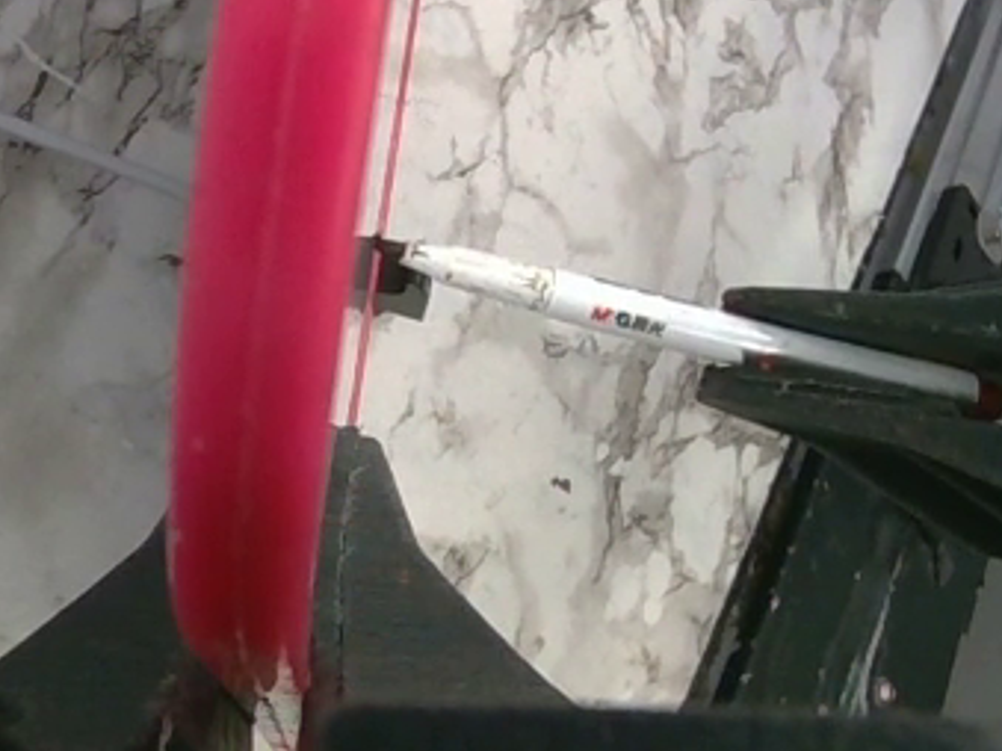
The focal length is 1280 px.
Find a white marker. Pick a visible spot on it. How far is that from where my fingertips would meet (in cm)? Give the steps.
Where the fingertips would meet: pixel (292, 467), depth ≈ 14.9 cm
White marker: pixel (737, 341), depth ≈ 25.1 cm
Forward = object depth - fingertip depth = 25.1 - 14.9 = 10.2 cm
Right of the fingertips ≈ 8.2 cm
Down from the fingertips ≈ -1.2 cm
Straight-line distance = √(forward² + right² + down²) = √(10.2² + 8.2² + (-1.2)²) = 13.1 cm
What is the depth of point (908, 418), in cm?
23.6
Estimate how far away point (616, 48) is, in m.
0.50
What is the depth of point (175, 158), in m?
0.35
